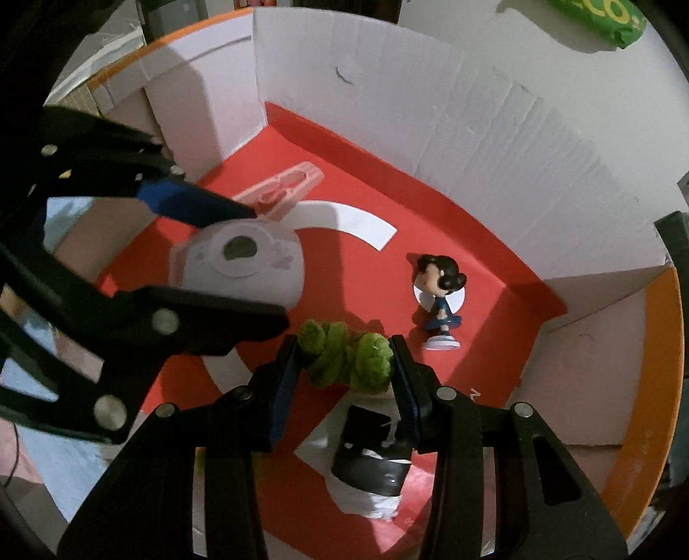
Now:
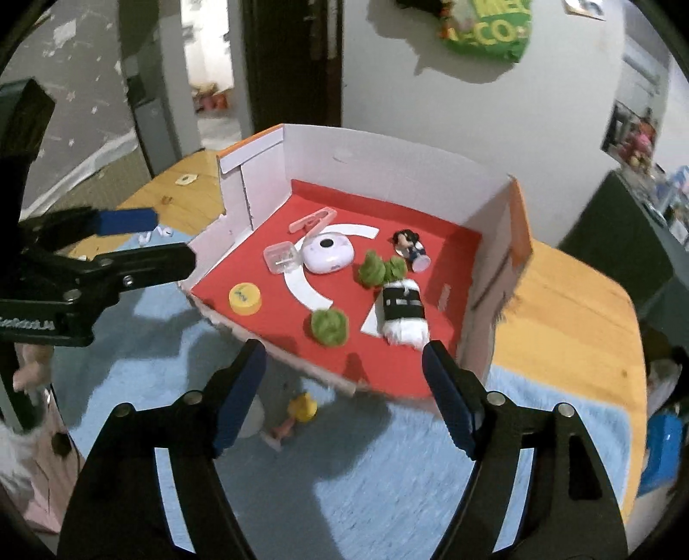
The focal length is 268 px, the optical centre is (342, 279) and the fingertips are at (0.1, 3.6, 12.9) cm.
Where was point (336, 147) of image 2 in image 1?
[342, 55]
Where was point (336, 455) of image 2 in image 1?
out of view
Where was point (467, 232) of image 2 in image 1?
[544, 293]
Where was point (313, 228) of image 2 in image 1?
[274, 206]
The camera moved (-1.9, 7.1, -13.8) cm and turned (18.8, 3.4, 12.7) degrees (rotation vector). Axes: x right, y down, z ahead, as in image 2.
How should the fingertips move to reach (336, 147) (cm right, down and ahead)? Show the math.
Match in image 1: (342, 55)
Lens distortion: too large to triangulate
Depth by eye ≈ 26.2 cm
Right of the camera ≈ -0.6 cm
Down from the camera ≈ -14.1 cm
Offset = (right, down, depth) − fingertips = (-0.6, -14.1, 26.2) − (0.1, 3.6, 12.9) = (-0.7, -17.7, 13.3) cm
Between the fingers? no
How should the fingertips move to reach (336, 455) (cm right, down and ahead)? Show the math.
Match in image 1: out of view, so can't triangulate
Depth by eye ≈ 14.8 cm
Right of the camera ≈ -0.4 cm
Down from the camera ≈ 11.5 cm
Offset = (right, down, depth) − fingertips = (-0.4, 11.5, 14.8) − (0.1, 3.6, 12.9) = (-0.5, 7.9, 1.9) cm
Between the fingers? no
